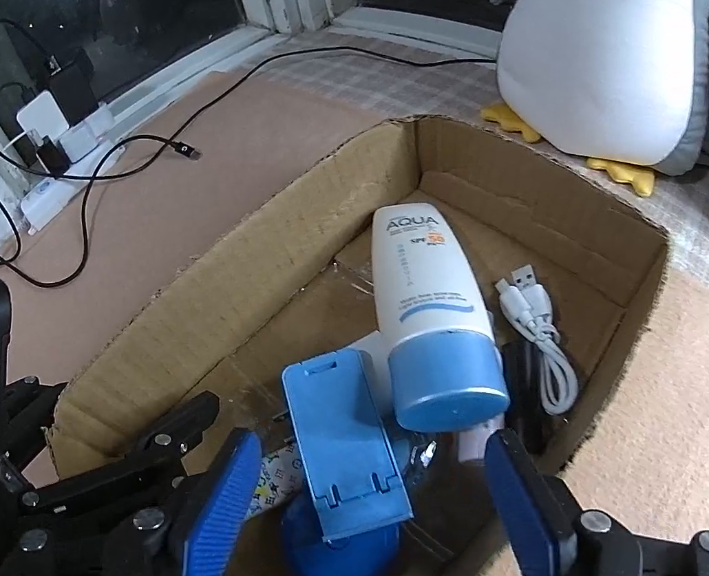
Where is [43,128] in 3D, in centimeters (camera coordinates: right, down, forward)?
(-32.2, -17.3, 33.1)

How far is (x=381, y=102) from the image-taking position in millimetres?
364

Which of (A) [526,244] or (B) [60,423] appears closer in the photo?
(B) [60,423]

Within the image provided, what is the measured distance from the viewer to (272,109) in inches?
15.02

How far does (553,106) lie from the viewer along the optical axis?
0.260m

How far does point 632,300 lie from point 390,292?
127mm

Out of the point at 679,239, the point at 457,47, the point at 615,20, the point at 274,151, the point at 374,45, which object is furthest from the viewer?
the point at 374,45

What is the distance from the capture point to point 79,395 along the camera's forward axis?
158 mm

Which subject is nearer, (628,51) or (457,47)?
(628,51)

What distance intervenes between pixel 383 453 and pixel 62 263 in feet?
1.045

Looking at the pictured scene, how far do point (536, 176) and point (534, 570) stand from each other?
18.9 centimetres

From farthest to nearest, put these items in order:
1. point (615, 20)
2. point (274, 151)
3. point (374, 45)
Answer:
point (374, 45) > point (274, 151) > point (615, 20)

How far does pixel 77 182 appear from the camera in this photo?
35.9 cm

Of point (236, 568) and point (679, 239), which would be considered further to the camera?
point (679, 239)

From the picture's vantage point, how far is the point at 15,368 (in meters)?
0.251

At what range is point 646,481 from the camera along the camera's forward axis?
0.491ft

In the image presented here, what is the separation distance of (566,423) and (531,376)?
2.7 centimetres

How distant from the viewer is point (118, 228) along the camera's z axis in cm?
31.7

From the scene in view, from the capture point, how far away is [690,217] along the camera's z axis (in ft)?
0.784

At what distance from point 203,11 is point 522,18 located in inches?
16.77

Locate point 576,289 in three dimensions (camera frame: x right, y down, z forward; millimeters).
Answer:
(121, -1, 210)

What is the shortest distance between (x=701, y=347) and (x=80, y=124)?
55.4 cm

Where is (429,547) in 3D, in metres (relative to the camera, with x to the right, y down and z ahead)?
(0.031, 0.107, 0.150)
